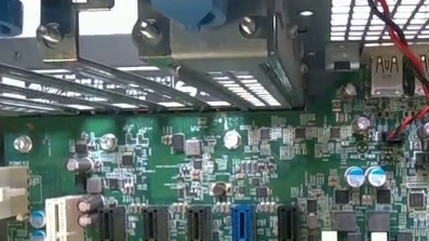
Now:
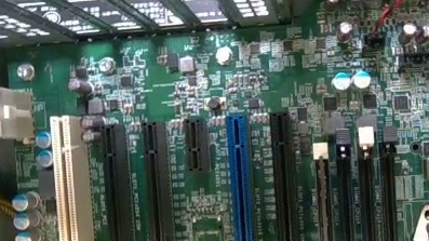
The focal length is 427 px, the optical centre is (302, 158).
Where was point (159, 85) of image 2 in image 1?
[162, 166]
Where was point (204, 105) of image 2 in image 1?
[209, 190]
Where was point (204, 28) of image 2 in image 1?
[213, 109]
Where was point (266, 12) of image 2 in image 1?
[279, 103]
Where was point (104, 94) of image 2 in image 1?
[104, 172]
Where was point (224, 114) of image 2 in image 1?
[229, 200]
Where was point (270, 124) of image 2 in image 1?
[278, 217]
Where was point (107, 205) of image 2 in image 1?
out of view
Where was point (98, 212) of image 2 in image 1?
out of view
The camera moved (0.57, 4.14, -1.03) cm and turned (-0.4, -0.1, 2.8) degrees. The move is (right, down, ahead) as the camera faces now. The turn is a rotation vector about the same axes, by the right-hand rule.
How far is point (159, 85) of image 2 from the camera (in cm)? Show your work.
Same point in image 1: (162, 166)
Lens distortion: small
Corrected for the turn = (162, 166) rotated by (0.4, 0.1, -2.8) degrees = (163, 170)
Disparity in y = 170 - 85 = 85 px
Pixels from centre = 170 - 158 = 12 px
Depth = (focal length × move down - pixels from centre × move ahead) / disparity = (427 × 4.14 - 12 × (-1.03)) / 85 = (1767.78 - (-12.36)) / 85 = 1780.14 / 85 = 20.9 cm
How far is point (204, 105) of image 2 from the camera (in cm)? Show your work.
Same point in image 1: (209, 190)
Lens distortion: small
Corrected for the turn = (209, 190) rotated by (0.4, 0.1, -2.8) degrees = (211, 191)
Disparity in y = 191 - 105 = 86 px
Pixels from centre = 191 - 158 = 33 px
Depth = (focal length × move down - pixels from centre × move ahead) / disparity = (427 × 4.14 - 33 × (-1.03)) / 86 = (1767.78 - (-33.99)) / 86 = 1801.77 / 86 = 21.0 cm
